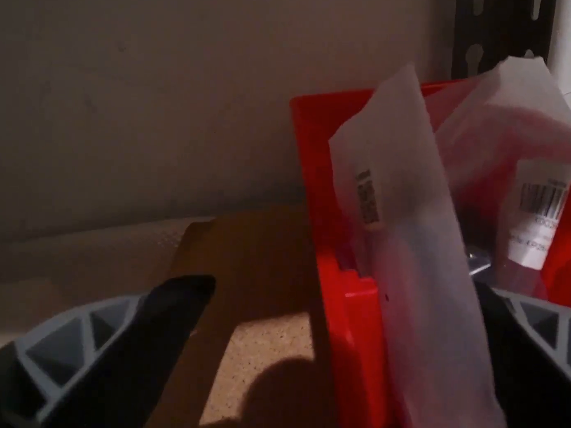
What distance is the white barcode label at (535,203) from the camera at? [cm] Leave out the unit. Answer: 11.4
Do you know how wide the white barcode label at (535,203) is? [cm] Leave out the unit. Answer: 1.6
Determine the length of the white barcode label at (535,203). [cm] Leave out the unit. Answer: 3.2
